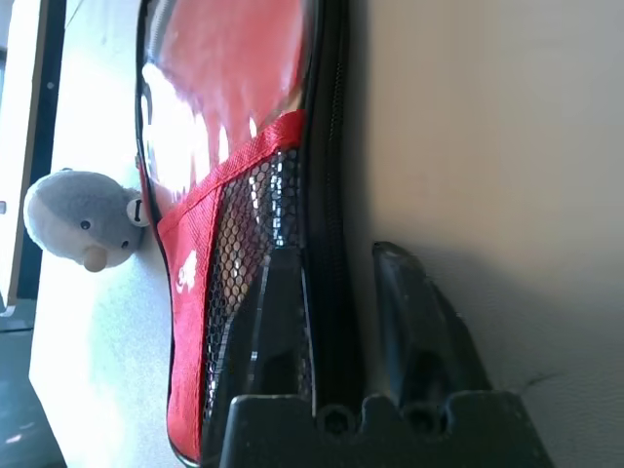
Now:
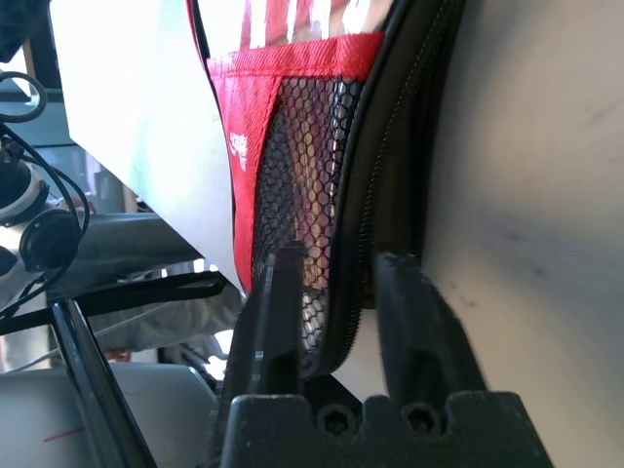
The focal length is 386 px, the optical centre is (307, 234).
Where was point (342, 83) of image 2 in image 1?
moved
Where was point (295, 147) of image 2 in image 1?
moved
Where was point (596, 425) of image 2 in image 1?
out of view
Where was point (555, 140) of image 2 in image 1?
out of view
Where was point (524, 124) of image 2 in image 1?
out of view
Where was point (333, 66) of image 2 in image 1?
moved
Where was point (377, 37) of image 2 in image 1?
moved
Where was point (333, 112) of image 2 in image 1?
moved
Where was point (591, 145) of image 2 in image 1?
out of view
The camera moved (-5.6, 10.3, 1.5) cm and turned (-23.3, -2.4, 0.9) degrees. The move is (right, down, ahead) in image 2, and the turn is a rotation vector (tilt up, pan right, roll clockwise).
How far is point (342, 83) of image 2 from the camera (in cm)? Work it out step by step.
Same point in image 1: it moved, so can't triangulate
Depth by eye ≈ 11.7 cm
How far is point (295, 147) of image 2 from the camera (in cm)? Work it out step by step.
Same point in image 1: it moved, so can't triangulate
Depth by eye ≈ 13.9 cm
